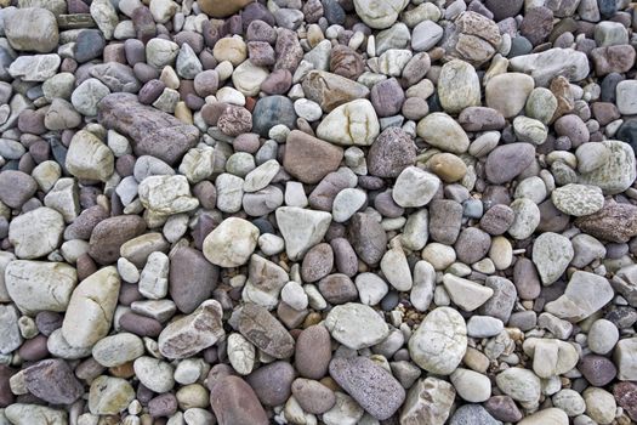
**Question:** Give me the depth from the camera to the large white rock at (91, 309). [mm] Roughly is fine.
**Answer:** Roughly 855mm from the viewpoint.

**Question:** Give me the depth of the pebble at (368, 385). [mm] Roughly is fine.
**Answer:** Roughly 822mm from the viewpoint.

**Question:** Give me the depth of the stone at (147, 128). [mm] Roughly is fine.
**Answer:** Roughly 934mm from the viewpoint.

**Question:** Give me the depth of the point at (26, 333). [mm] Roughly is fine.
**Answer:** Roughly 878mm from the viewpoint.

